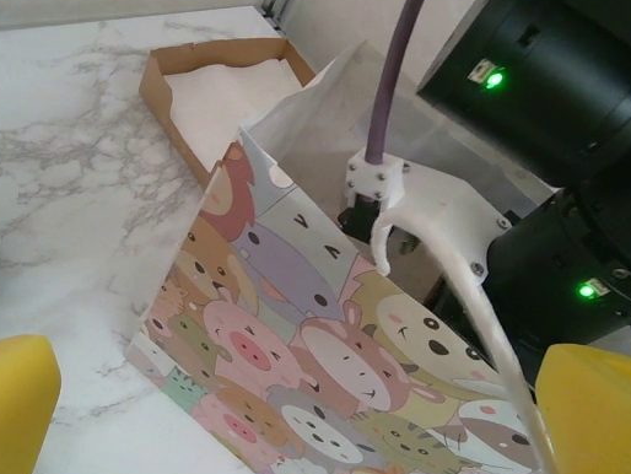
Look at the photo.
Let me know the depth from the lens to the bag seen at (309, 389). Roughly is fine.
Looks like 10 inches.

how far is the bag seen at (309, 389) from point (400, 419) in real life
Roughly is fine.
Best guess: 2 inches.

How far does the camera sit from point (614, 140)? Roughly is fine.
The camera is 6 inches from point (614, 140).

